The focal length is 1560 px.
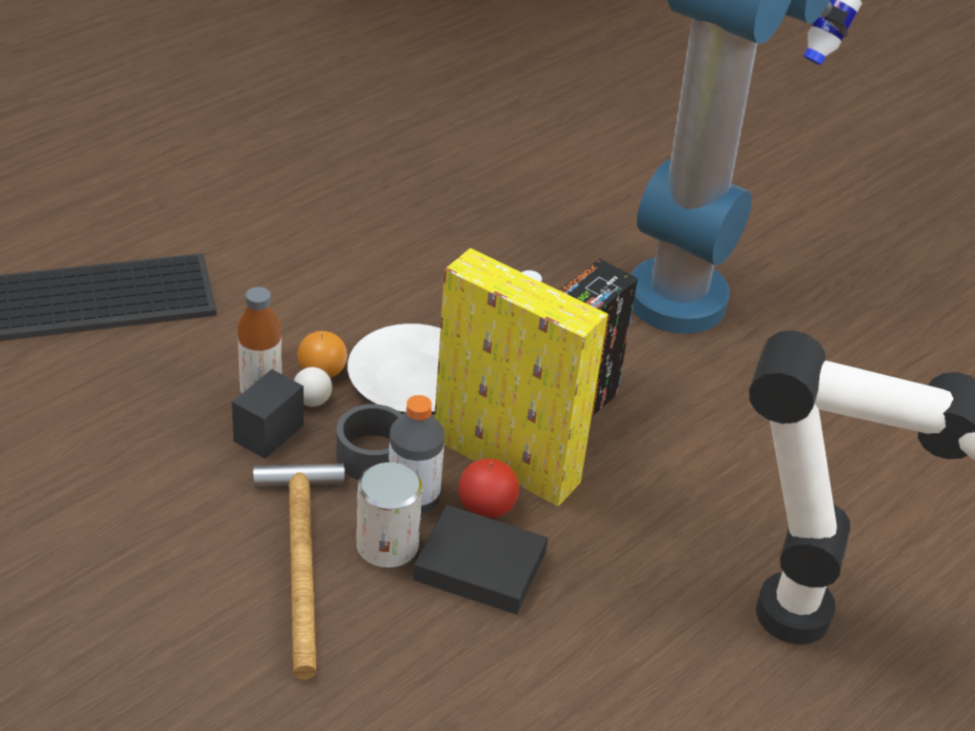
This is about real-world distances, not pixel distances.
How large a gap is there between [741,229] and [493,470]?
54.7 cm

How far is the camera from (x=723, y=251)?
213.9 centimetres

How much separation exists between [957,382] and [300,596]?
774mm

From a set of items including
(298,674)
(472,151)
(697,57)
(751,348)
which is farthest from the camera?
(472,151)

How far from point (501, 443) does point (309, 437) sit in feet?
0.83

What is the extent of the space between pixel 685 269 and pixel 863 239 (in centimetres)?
39.7

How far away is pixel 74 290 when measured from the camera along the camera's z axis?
2.16 meters

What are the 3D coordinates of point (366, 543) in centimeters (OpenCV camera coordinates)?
(-14.2, 20.8, 182.5)

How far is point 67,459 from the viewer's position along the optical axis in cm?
193.9

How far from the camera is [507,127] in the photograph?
2575 mm

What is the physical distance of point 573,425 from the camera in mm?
1857

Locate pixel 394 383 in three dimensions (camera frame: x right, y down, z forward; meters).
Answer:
(-0.124, 0.023, 2.082)

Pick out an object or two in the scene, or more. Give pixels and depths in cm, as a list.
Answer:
- box (268, 413): 192.5 cm
- bottle (827, 33): 229.4 cm

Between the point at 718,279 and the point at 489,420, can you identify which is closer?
the point at 489,420

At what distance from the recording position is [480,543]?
6.058 feet

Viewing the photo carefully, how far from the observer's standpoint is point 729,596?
1.85 meters

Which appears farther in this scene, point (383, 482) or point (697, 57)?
point (697, 57)

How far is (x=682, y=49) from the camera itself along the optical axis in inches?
110.57
